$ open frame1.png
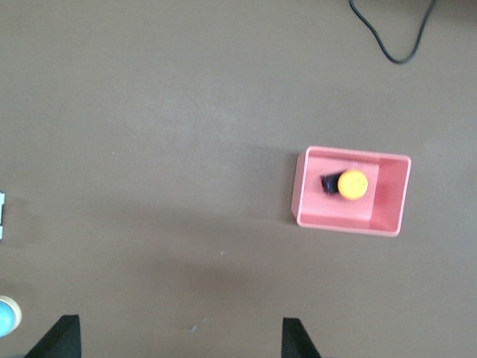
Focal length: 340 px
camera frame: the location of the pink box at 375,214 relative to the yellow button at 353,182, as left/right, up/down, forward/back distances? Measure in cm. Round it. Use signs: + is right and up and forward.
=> (+7, -4, +8)
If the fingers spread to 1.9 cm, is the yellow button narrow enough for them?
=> no
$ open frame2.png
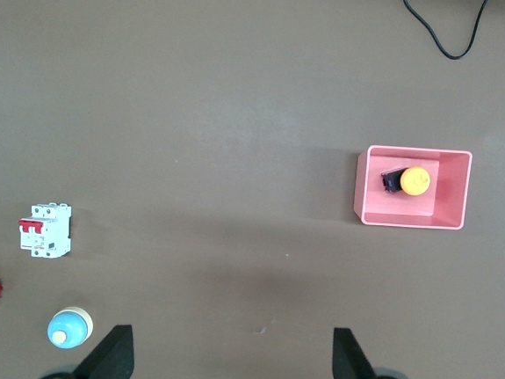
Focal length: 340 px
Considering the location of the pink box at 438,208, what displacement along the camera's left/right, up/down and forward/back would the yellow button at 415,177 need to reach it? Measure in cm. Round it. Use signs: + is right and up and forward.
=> (+7, -4, +8)
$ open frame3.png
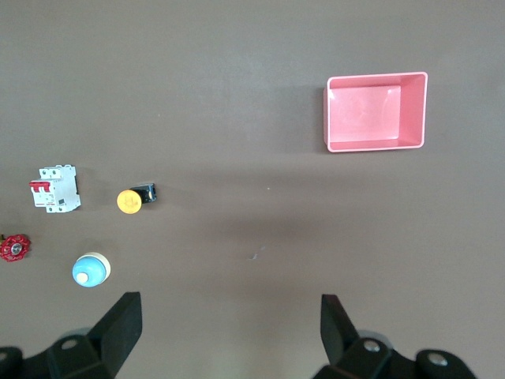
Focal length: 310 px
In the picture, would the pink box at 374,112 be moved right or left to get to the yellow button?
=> left
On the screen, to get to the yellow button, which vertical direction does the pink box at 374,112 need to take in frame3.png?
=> down
